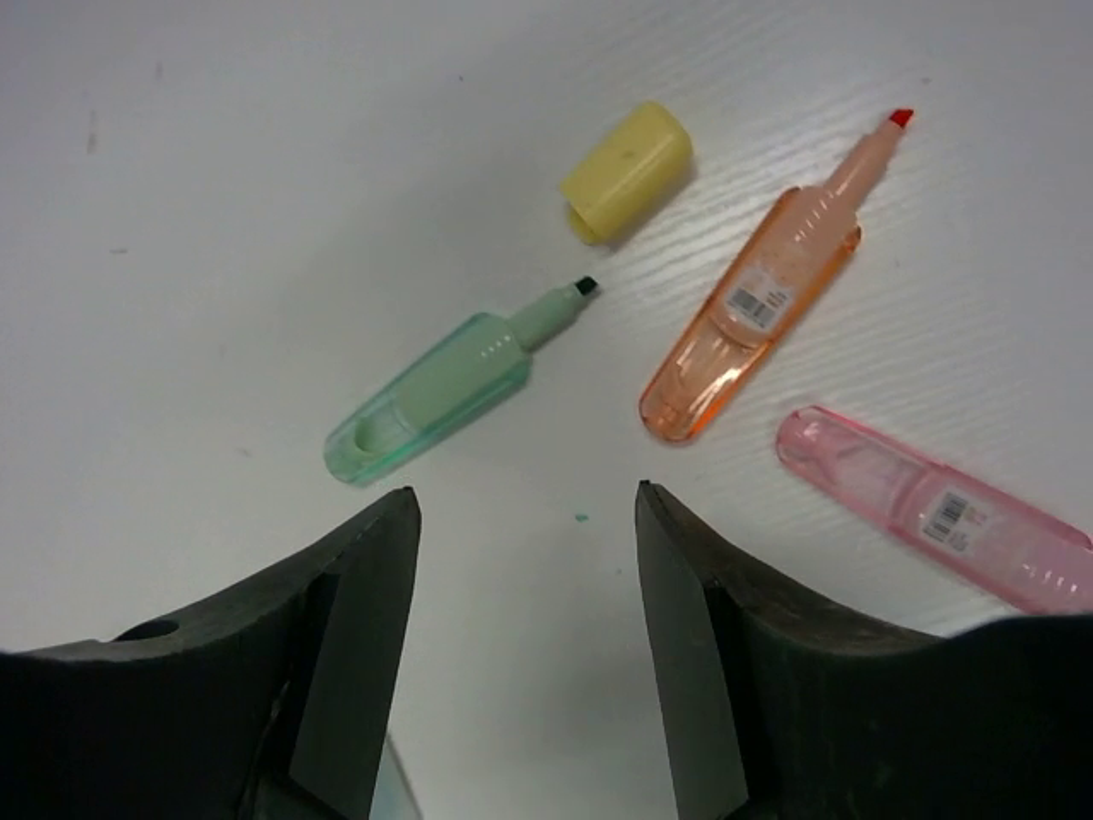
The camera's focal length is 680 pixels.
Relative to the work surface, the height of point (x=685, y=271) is 0.0 centimeters.
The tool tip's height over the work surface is 8.1 centimeters.
